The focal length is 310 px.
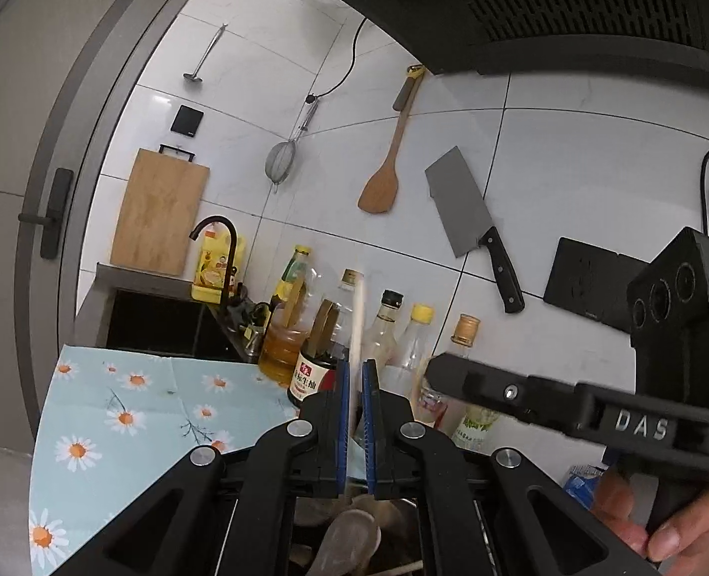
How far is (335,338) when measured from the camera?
0.520 metres

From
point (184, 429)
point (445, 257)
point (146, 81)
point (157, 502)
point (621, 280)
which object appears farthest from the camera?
point (146, 81)

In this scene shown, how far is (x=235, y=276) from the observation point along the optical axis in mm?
958

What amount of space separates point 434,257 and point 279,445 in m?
0.458

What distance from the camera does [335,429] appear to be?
0.081m

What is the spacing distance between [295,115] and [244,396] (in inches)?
37.44

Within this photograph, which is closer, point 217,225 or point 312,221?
point 312,221

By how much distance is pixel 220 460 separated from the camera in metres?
0.063

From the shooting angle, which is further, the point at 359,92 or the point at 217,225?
the point at 217,225

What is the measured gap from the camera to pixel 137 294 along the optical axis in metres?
0.752

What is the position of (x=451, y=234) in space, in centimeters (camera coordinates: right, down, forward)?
(15.2, -8.5, 46.8)

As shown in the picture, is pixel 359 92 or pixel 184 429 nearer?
pixel 184 429

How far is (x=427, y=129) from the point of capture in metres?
0.542

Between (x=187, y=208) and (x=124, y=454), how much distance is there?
2.613ft

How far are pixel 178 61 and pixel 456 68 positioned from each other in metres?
0.840

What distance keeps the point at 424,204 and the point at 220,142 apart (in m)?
0.733

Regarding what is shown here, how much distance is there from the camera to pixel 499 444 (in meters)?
0.352

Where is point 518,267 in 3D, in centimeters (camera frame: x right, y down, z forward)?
(22.6, -2.9, 38.4)

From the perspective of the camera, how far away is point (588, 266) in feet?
1.000

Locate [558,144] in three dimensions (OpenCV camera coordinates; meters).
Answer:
(0.300, -0.213, 0.348)

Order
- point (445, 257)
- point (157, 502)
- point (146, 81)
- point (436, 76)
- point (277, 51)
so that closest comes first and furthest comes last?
point (157, 502)
point (445, 257)
point (436, 76)
point (146, 81)
point (277, 51)

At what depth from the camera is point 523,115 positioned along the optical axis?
1.289ft

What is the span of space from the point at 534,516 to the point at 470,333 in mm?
357
